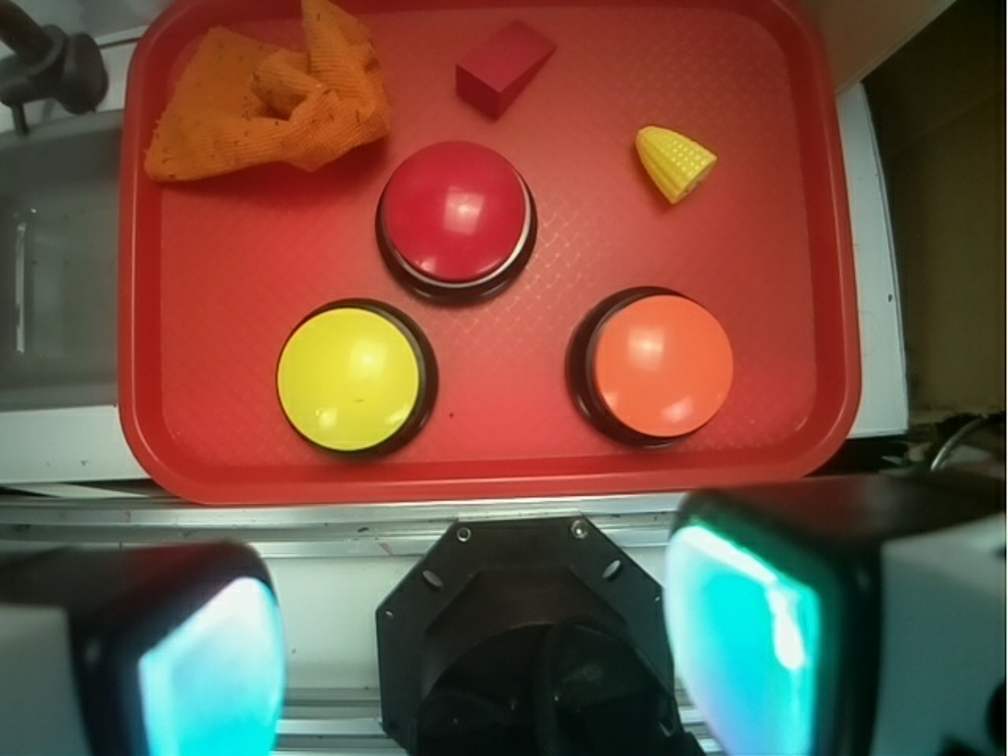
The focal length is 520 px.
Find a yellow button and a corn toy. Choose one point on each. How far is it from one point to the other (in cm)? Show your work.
Yellow button: at (355, 380), depth ≈ 24.6 cm
Corn toy: at (676, 163), depth ≈ 26.3 cm
Offset across the image ≈ 19.6 cm
Depth offset = 26.3 - 24.6 = 1.7 cm
Total distance = √(offset across the image² + depth offset²) = √(19.6² + 1.7²) = 19.7 cm
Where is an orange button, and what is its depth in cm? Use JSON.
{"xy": [660, 363], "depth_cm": 25.1}
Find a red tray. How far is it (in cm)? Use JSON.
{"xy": [207, 443], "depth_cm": 27.8}
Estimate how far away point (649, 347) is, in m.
0.252
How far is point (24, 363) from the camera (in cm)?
28.1
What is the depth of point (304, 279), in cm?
28.3
